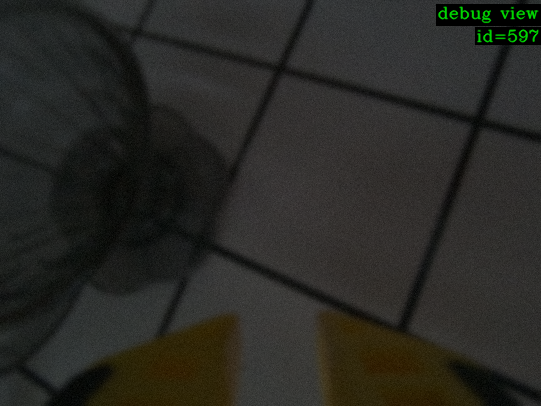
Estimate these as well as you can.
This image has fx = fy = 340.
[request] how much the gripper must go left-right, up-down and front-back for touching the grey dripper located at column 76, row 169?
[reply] Left: 10.1 cm, then up: 1.4 cm, then forward: 9.1 cm.
